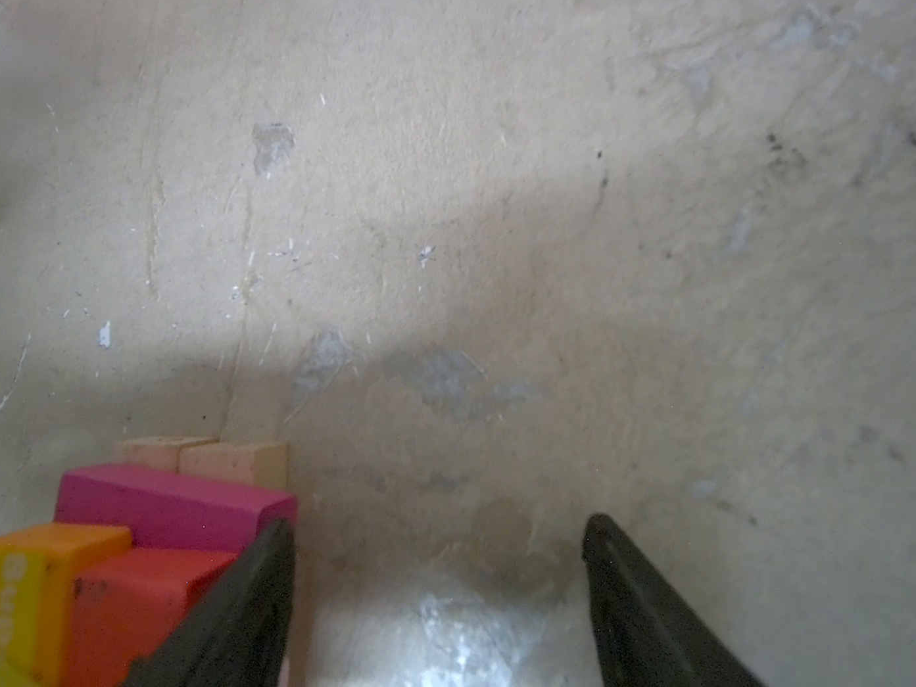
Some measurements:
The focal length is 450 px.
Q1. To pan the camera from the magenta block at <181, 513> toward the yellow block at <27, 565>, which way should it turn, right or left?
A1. left

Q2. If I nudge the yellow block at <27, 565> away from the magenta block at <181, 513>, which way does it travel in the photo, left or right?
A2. left

